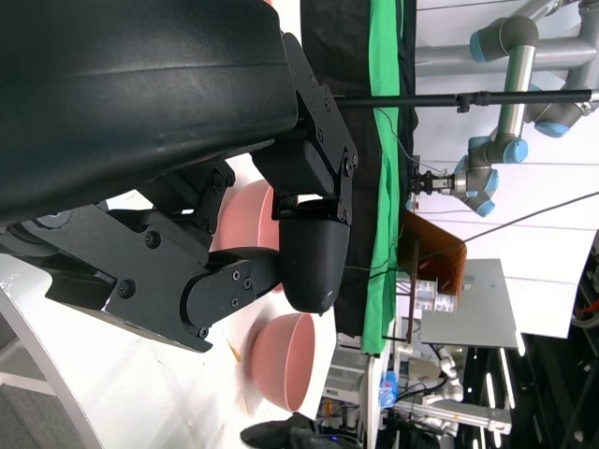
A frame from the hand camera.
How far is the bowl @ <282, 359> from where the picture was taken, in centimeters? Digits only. 42.3
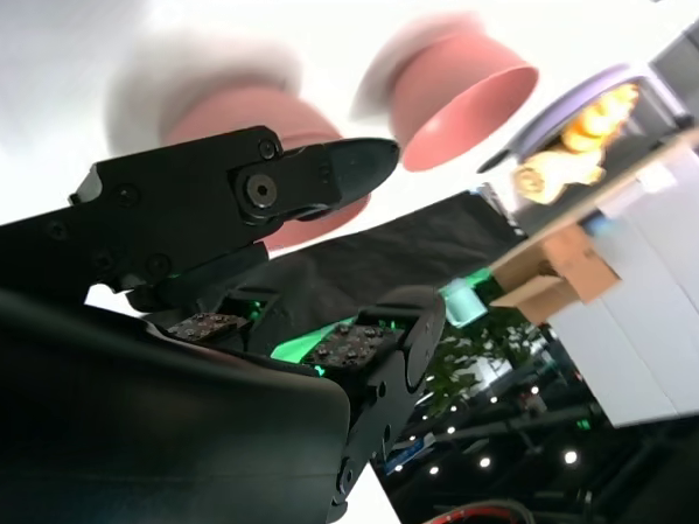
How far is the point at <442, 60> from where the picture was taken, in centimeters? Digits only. 30.1
